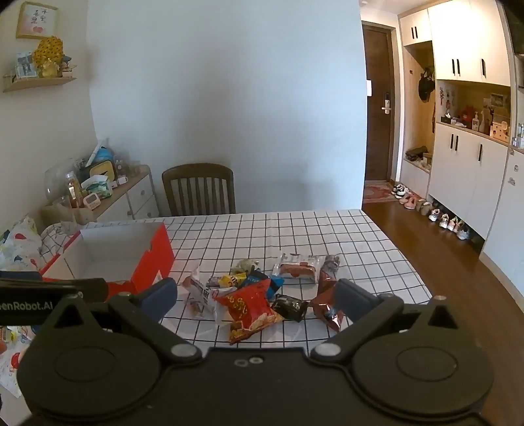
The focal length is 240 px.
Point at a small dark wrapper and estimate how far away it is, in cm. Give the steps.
Location: (291, 308)
Edge pixels: (273, 302), (305, 313)
Span in the image = √((305 - 273)² + (313 - 302)²) = 34 px
Actual span ≈ 5.6 cm
Depth = focal length × actual span / span in the image = 240 × 5.6 / 34 = 39.5 cm
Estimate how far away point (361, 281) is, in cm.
45.2
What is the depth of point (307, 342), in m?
0.346
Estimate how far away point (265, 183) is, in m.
1.337
